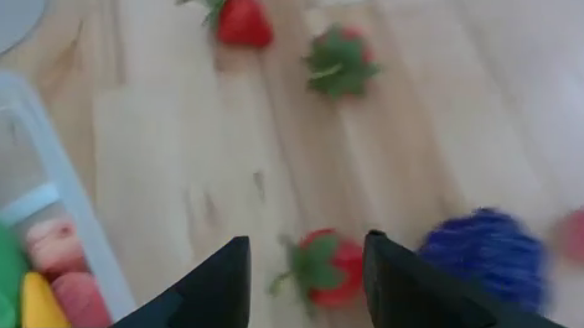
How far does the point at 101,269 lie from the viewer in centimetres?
13.0

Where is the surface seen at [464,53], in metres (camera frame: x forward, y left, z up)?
(0.236, -0.097, 0.062)

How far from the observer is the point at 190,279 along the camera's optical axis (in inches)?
2.98

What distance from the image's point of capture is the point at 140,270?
0.181 meters

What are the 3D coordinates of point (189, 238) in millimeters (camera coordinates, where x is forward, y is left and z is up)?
(188, 49, -36)

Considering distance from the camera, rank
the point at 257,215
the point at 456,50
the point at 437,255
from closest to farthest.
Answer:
1. the point at 437,255
2. the point at 257,215
3. the point at 456,50

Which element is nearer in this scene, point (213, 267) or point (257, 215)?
point (213, 267)

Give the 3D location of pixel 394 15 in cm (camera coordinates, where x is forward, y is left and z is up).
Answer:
(24.8, -6.1, 8.9)

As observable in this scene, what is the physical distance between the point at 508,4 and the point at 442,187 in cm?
13.2

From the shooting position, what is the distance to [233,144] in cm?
21.0

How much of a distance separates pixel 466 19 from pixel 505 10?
2.4 centimetres

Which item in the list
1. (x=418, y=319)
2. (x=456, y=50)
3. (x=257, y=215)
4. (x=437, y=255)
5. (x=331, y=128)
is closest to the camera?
(x=418, y=319)

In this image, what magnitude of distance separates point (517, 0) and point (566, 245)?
15.1 centimetres

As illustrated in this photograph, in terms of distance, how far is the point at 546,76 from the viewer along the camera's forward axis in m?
0.230

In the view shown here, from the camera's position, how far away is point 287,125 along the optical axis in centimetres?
21.5

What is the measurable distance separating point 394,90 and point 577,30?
0.116 metres

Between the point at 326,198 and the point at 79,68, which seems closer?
the point at 326,198

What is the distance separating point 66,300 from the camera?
0.484 ft

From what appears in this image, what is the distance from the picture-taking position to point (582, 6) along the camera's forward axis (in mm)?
252

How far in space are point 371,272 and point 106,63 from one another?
20.5 centimetres

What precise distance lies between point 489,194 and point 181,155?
0.154 m

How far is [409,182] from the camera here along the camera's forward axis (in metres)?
0.202

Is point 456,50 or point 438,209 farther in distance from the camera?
point 456,50
